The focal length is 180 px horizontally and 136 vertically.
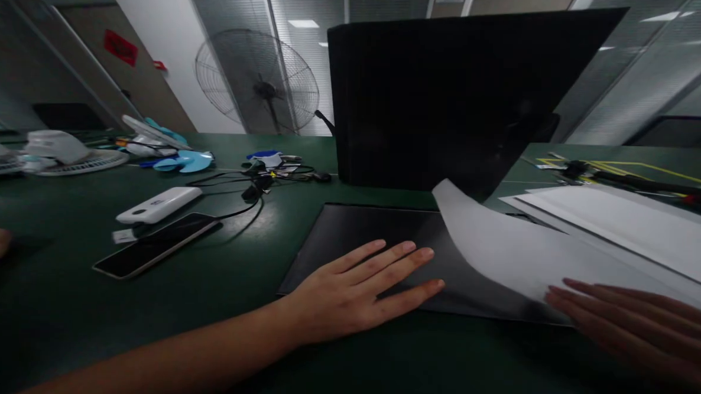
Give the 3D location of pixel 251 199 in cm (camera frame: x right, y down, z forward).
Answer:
(-24.7, 0.8, 47.0)

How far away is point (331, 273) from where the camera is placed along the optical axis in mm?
193

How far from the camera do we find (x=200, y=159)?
0.677 meters

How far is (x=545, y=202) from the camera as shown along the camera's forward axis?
461 millimetres

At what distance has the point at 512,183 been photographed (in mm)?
551

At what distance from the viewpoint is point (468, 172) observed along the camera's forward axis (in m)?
0.429

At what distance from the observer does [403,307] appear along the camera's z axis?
0.171m

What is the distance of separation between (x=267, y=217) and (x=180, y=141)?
836 mm

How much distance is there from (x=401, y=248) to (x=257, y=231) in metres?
0.300

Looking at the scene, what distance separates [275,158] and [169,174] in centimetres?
37.7

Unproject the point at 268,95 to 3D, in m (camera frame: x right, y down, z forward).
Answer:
(-0.648, -1.067, 1.459)

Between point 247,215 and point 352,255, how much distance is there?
1.044 ft

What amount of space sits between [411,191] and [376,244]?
299 millimetres

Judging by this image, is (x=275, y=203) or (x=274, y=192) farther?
(x=274, y=192)

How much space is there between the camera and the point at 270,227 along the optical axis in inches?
15.18

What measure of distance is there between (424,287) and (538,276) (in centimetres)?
20.1

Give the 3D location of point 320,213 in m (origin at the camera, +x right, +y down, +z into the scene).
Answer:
(-0.068, 0.049, 0.421)

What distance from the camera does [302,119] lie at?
104.31 inches

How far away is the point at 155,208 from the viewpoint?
41.6 centimetres
